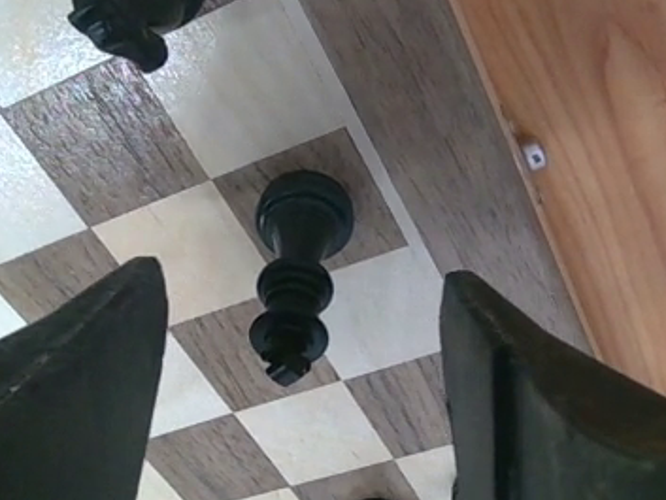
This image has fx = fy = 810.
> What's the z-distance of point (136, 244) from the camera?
approx. 17.2 cm
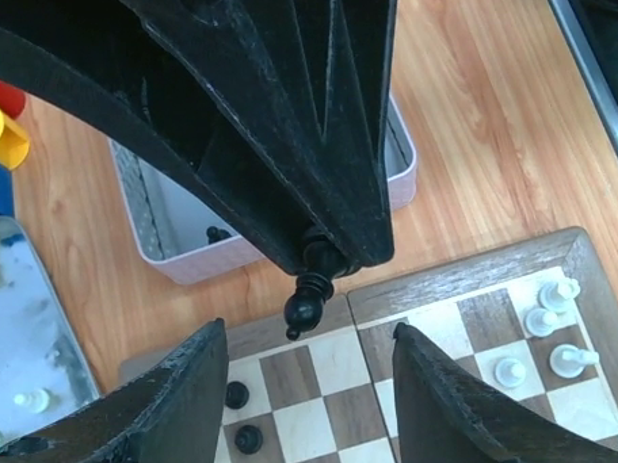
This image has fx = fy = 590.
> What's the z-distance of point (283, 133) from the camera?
approx. 12.5 cm
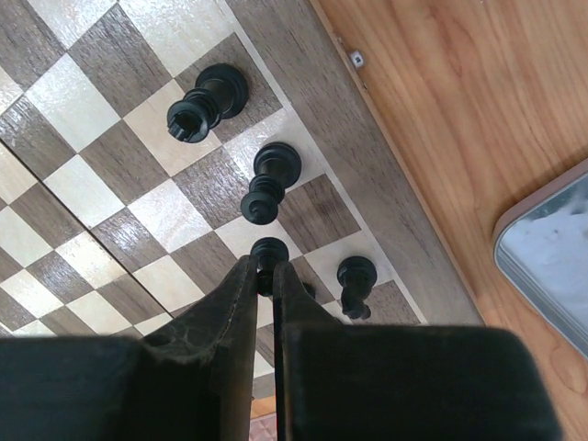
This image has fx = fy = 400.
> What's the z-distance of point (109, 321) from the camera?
approx. 22.8 cm
